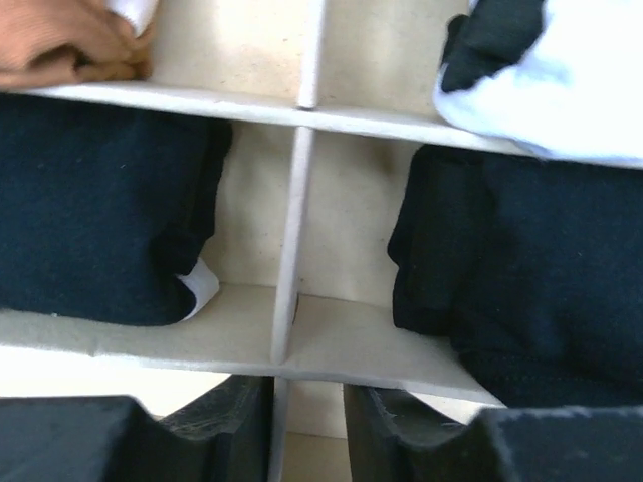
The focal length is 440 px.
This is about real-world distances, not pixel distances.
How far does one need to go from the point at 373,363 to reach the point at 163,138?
0.072 m

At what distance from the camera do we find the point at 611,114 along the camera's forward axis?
0.074 metres

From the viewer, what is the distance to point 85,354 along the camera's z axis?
0.328 feet

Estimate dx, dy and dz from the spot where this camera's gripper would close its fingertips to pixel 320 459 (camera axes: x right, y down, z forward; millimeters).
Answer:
(4, 39, 7)

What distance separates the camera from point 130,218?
9.5 centimetres

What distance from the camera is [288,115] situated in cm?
8.3

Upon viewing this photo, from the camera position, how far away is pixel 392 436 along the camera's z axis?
0.215ft

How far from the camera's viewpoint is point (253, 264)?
5.46 inches

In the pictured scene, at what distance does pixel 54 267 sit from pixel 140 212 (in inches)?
0.90

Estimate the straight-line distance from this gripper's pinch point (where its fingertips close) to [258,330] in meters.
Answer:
0.036

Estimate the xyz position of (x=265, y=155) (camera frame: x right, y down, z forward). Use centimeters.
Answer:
(-1.6, -2.5, 12.8)

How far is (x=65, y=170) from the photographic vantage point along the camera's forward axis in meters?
0.096

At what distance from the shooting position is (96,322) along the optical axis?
11.0 centimetres

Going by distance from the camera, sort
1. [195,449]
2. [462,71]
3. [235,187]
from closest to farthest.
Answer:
[195,449]
[462,71]
[235,187]

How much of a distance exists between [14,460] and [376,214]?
0.366 feet

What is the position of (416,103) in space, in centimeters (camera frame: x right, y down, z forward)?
(2.7, -3.8, 12.3)

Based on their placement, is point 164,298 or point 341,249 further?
point 341,249

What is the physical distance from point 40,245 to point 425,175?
0.088 meters

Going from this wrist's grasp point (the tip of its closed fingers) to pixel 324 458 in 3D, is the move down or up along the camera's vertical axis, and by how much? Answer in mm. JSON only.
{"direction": "down", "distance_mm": 39}

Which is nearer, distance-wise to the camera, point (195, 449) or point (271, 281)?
point (195, 449)

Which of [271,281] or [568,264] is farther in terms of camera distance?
[271,281]

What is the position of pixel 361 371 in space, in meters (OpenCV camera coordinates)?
(0.009, 0.030, 0.101)

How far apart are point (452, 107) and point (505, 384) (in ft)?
0.197

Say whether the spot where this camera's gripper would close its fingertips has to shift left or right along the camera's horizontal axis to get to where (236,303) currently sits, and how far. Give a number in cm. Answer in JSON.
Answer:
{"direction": "left", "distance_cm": 2.1}

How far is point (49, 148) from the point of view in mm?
96

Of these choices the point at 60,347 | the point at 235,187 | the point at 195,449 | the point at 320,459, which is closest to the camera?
the point at 195,449
